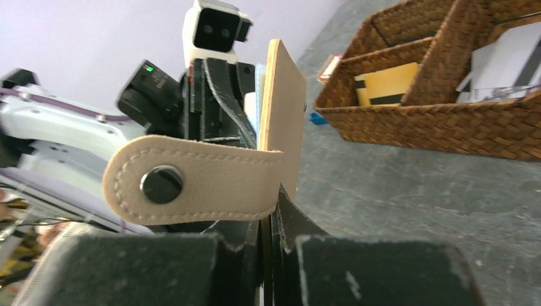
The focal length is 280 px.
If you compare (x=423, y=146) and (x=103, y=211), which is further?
(x=103, y=211)

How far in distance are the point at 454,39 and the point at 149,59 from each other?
2.209 feet

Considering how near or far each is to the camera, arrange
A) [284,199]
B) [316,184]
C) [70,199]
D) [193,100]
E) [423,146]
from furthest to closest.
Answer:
[70,199], [316,184], [423,146], [193,100], [284,199]

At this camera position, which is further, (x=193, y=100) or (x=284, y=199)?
(x=193, y=100)

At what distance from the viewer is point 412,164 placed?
320 millimetres

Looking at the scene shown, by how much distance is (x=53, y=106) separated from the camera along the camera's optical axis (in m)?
0.359

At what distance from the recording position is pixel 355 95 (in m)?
0.443

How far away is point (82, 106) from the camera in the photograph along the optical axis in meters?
0.372

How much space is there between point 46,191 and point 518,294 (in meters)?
0.931

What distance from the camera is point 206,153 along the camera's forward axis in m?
0.067

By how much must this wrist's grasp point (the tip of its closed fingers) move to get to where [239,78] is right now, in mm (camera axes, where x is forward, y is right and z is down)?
(110, -26, -88)

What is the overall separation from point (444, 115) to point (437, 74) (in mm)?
78

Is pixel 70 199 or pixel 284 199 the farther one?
pixel 70 199

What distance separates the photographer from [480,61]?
31.0 centimetres

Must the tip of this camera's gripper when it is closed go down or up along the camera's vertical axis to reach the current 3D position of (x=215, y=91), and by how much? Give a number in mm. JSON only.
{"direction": "up", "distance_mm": 71}

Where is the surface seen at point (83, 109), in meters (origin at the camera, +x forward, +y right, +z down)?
(0.368, -0.249, -0.060)

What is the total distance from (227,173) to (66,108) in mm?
396

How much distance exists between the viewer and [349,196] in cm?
36.3

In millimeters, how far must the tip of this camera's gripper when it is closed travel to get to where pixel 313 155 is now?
332

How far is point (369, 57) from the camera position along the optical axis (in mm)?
375

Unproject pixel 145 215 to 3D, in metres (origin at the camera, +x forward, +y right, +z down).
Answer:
(0.060, -0.027, 0.014)

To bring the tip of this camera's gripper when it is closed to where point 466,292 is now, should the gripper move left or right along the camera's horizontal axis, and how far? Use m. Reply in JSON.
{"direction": "right", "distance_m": 0.024}

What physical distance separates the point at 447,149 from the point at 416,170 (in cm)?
3.9

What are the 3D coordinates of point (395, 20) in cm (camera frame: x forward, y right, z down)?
(41.4, 19.1, -20.2)

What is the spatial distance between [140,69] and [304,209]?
285 mm

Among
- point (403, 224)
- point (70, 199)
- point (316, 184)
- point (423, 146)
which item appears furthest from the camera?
point (70, 199)

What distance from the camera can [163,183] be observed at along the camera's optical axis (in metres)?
0.061
